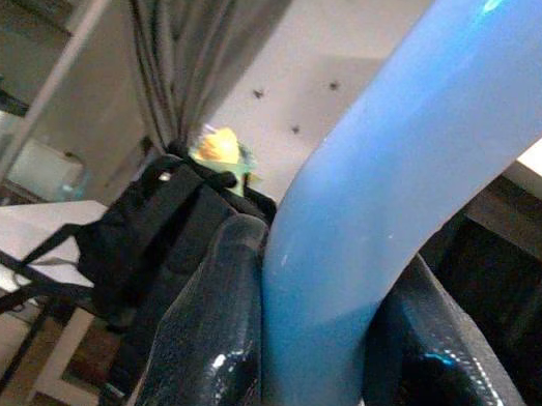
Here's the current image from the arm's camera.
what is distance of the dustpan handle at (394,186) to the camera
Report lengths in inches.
The camera is separated from the dustpan handle at (394,186) by 2.4 in.

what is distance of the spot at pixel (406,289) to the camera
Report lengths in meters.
The spot at pixel (406,289) appears at a camera distance of 0.066 m.

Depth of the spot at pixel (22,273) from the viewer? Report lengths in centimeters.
From the lens, the spot at pixel (22,273) is about 61.9 cm away.

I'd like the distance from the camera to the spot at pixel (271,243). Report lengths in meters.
The camera is separated from the spot at pixel (271,243) by 0.070 m.

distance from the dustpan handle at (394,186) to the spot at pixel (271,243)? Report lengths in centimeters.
The distance from the dustpan handle at (394,186) to the spot at pixel (271,243) is 2.2 cm.

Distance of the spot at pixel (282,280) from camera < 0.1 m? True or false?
true

